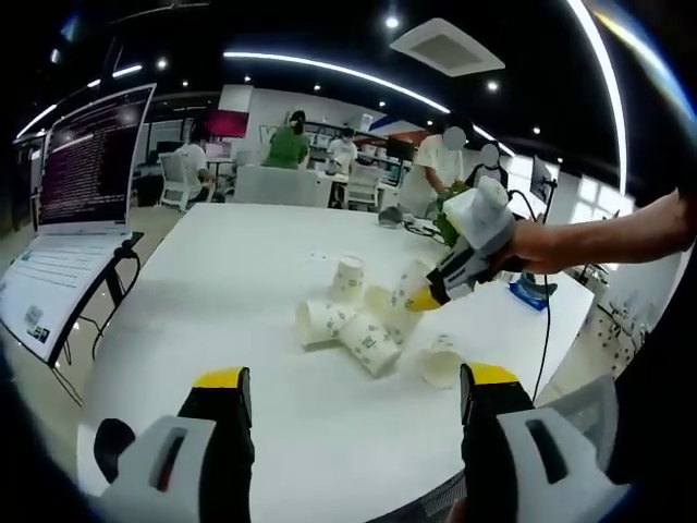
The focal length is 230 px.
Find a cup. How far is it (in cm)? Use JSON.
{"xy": [366, 338], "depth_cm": 33.1}
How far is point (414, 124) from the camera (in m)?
5.359
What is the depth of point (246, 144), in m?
3.831
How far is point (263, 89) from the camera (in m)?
3.489
